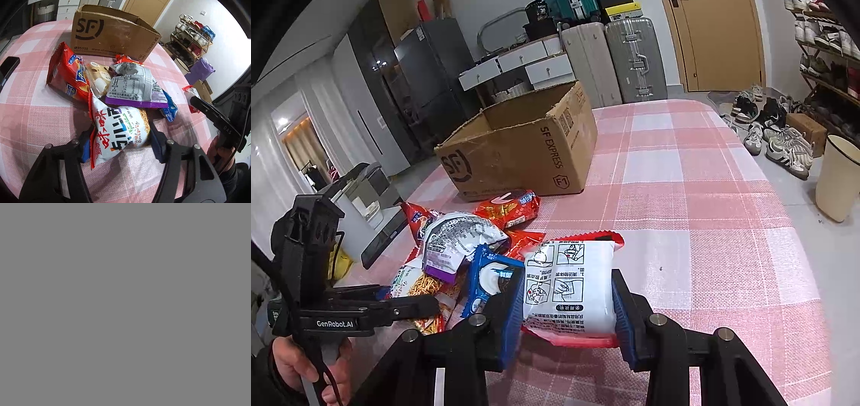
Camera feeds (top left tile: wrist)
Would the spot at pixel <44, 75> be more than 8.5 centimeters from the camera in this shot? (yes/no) yes
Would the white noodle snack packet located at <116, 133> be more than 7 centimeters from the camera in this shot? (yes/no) yes
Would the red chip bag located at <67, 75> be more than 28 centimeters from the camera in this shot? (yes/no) no
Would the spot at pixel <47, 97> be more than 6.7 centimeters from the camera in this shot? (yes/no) yes
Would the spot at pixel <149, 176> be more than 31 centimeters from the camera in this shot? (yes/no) no
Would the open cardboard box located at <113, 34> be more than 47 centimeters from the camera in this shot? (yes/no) no
